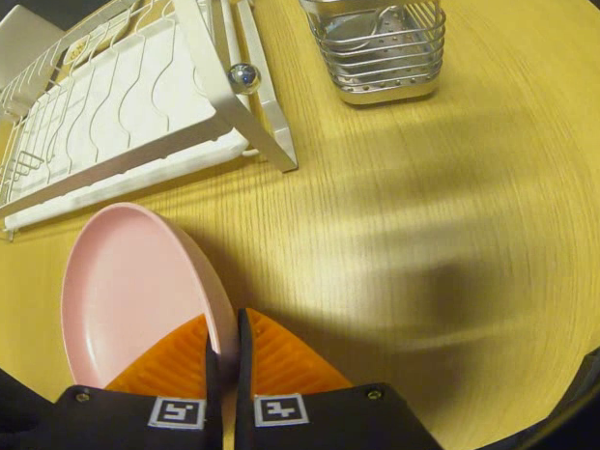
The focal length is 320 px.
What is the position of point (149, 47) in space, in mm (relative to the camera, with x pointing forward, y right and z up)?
(288, -170, 242)

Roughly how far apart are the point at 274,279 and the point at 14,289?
0.355 m

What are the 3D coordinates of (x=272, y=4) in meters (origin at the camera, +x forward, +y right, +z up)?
(0.249, -0.013, 0.256)

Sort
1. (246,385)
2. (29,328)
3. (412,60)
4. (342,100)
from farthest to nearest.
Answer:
1. (29,328)
2. (342,100)
3. (412,60)
4. (246,385)

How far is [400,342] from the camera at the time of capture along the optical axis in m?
0.154

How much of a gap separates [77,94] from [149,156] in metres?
0.309

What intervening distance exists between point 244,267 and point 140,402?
0.130m

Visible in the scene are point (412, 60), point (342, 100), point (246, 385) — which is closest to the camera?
point (246, 385)

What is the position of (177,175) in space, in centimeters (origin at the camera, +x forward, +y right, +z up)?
(21.2, -8.8, 4.0)

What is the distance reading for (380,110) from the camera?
191 millimetres

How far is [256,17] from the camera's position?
9.95 inches

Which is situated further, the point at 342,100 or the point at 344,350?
the point at 342,100

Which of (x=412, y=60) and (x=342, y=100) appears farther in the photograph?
(x=342, y=100)

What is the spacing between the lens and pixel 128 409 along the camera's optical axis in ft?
0.195

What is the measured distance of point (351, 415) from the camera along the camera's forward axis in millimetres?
67

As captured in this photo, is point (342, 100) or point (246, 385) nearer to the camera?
point (246, 385)

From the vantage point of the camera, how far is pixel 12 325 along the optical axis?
0.258m

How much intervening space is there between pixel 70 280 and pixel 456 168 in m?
0.285

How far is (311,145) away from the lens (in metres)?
0.200

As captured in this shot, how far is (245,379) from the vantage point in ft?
0.295

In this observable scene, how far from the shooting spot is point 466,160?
167 mm

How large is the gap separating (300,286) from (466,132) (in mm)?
146

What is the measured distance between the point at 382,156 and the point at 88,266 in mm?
227
